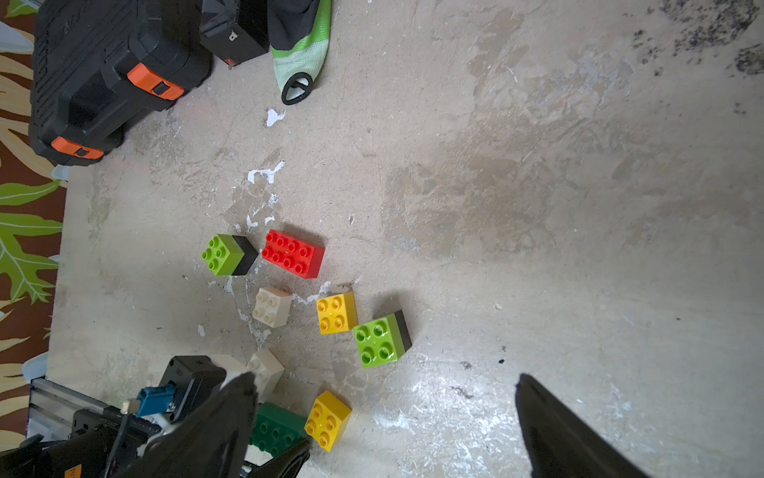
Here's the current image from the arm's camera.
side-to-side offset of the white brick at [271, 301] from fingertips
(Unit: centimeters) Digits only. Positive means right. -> -11.4
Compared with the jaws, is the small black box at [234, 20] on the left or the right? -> left
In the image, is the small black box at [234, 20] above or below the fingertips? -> Above.
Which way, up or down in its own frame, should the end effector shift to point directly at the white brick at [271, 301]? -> down
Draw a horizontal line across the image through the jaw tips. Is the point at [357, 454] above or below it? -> Below.
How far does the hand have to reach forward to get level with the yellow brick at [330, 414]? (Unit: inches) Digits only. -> 3.6
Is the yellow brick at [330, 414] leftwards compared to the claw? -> Yes.
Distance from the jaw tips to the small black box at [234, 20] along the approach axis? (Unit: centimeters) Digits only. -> 31.0
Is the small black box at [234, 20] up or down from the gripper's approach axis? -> up
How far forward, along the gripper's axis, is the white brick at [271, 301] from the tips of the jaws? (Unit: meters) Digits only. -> 0.161
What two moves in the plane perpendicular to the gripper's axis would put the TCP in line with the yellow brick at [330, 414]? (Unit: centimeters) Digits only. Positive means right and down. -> [-4.6, 15.7]
